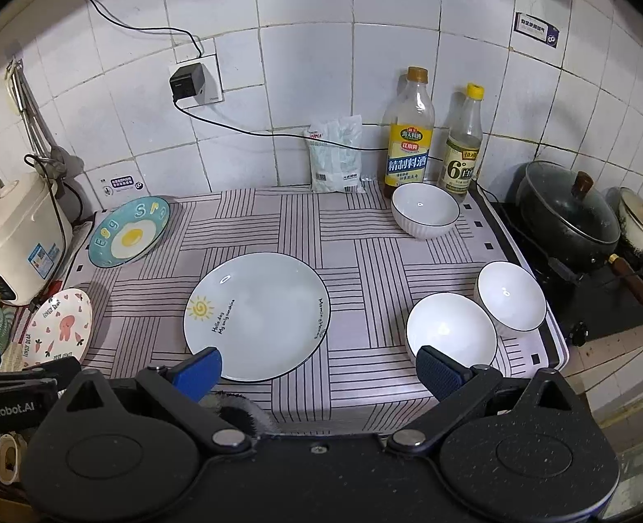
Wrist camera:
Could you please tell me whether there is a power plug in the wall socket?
Yes, there is.
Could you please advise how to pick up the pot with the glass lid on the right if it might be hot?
Use its handle, with heat protection.
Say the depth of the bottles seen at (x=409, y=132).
That's 47.1cm.
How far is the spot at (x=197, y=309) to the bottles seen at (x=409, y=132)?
43.9cm or so.
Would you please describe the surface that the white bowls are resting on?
They are on a light mat or cover patterned with dark lines in a woven design.
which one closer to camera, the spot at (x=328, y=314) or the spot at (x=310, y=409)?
Closer: the spot at (x=310, y=409)
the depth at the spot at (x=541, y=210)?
It's roughly 45.5cm from the lens.
